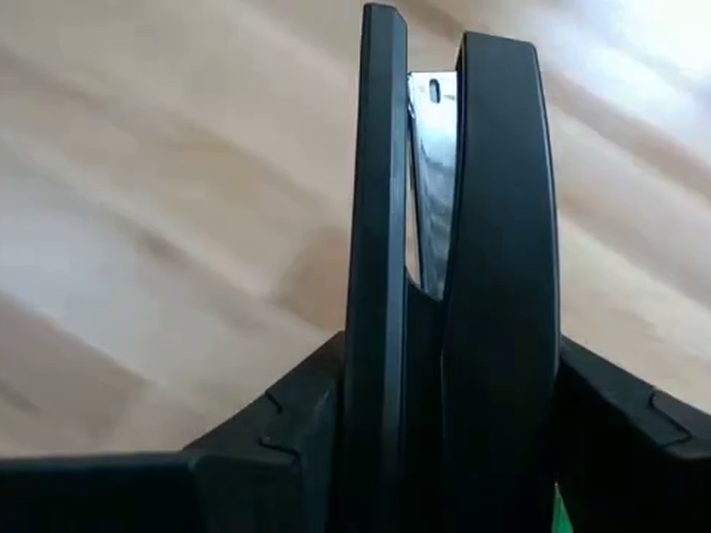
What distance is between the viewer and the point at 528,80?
0.09m

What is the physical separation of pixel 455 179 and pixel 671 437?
5.1 cm

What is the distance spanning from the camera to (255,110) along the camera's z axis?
195mm

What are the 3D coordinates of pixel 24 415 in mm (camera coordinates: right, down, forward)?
(-107, 49, 167)

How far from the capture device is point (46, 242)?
0.18m

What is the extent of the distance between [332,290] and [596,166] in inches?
4.95

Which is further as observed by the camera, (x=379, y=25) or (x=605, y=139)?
(x=605, y=139)

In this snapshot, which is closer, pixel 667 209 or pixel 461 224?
pixel 461 224

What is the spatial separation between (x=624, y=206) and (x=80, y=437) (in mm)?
223

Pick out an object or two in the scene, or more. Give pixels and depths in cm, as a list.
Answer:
- metal strip (448,222): 8.3 cm

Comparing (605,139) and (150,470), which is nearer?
(150,470)

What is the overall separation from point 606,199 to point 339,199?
114 mm

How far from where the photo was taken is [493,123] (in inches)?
3.38

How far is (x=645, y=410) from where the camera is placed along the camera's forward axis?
0.210ft

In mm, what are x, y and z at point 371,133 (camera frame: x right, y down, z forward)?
(3, -23, 85)

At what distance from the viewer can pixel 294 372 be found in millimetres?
85

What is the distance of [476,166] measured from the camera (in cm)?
8.3

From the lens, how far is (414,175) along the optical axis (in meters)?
0.09
